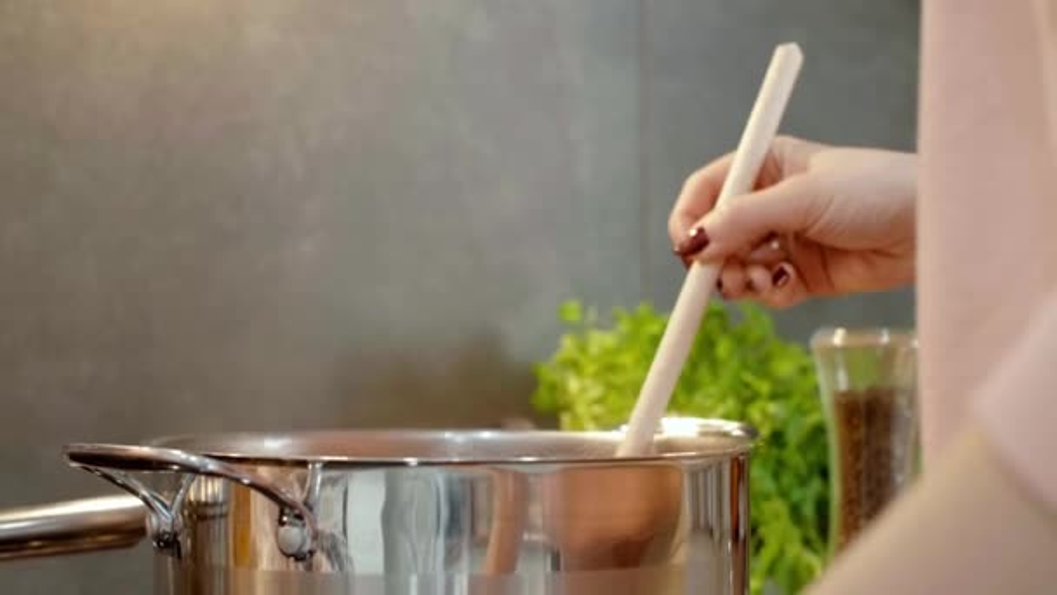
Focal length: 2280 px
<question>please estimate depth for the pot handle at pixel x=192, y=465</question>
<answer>~81.6 cm.</answer>
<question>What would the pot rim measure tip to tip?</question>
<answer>~25.0 cm.</answer>
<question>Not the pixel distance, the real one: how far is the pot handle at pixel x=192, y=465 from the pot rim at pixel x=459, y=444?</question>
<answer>~19.3 cm.</answer>
